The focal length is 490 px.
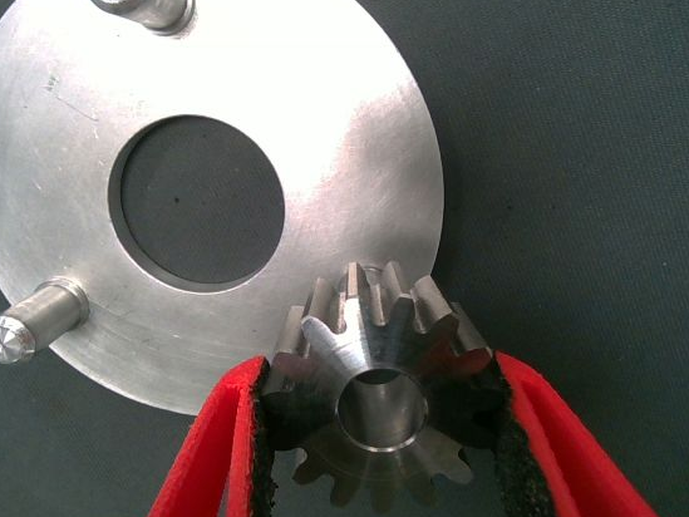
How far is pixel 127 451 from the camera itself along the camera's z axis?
16.5 cm

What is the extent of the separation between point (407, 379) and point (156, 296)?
8.3 cm

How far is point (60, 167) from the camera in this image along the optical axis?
0.128 m

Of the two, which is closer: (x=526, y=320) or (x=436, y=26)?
(x=436, y=26)

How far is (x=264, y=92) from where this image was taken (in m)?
0.120

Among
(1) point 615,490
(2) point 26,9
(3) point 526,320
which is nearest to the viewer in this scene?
(1) point 615,490

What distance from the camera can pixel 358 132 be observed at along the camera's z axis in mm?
123

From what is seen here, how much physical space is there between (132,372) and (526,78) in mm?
139

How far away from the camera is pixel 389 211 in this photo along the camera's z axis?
0.423 ft

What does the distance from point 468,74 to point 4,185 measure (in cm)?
12.9

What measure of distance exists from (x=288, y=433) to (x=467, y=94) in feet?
0.308

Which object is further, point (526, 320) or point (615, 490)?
point (526, 320)

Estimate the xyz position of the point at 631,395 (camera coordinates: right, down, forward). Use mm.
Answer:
(90, 43, 153)

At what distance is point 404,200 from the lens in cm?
12.8

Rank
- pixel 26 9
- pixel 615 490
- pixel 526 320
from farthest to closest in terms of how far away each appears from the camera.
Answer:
pixel 526 320, pixel 26 9, pixel 615 490

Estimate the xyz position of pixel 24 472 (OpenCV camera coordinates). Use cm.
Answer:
(-11.5, 7.7, 16.9)

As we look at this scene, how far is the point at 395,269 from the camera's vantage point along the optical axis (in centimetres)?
10.3

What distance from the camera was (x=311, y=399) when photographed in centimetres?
8.3

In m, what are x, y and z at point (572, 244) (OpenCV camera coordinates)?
(0.064, -0.004, 0.138)

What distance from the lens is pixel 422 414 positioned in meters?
0.085

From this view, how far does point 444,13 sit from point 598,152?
5.5 cm

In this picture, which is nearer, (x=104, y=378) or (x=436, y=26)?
(x=436, y=26)

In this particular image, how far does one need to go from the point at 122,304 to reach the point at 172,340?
18 mm
